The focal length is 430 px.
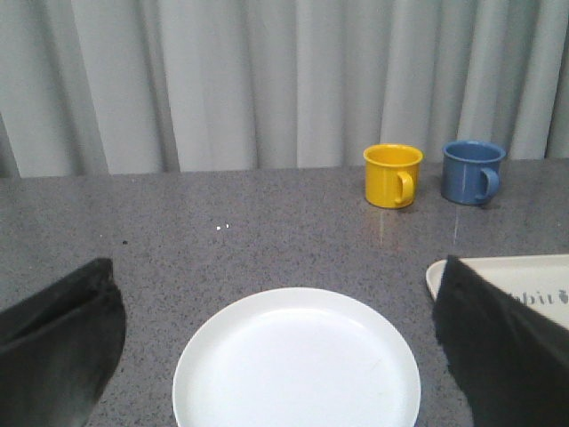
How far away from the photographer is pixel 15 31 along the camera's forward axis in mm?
618

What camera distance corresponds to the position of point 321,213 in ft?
1.91

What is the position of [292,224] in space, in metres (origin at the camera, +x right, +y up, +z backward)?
(0.010, -0.040, -0.563)

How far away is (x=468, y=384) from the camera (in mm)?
87

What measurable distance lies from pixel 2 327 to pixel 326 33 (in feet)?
2.05

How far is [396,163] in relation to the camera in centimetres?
60.8

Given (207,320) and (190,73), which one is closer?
(207,320)

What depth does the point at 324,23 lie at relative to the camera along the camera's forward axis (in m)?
0.62

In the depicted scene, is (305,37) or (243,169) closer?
(305,37)

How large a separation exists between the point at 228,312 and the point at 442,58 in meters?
0.49

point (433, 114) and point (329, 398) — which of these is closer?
point (329, 398)

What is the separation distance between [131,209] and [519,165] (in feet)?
1.96

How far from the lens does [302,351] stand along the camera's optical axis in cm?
37.7

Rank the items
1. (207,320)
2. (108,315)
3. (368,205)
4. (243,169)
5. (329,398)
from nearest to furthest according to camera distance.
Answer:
1. (108,315)
2. (329,398)
3. (207,320)
4. (368,205)
5. (243,169)

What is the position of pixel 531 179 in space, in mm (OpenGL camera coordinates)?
(363, 21, -649)

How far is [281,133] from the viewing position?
0.72 m

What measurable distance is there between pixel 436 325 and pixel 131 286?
1.382 feet

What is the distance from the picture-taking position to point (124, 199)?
0.65 m

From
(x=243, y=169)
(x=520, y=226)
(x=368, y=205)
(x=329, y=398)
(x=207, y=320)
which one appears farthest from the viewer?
(x=243, y=169)

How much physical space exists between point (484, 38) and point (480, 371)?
0.65 meters

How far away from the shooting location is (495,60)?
63.7 centimetres

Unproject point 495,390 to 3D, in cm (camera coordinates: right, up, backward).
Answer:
(3.7, -3.5, -7.8)

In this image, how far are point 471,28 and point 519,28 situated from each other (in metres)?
0.07
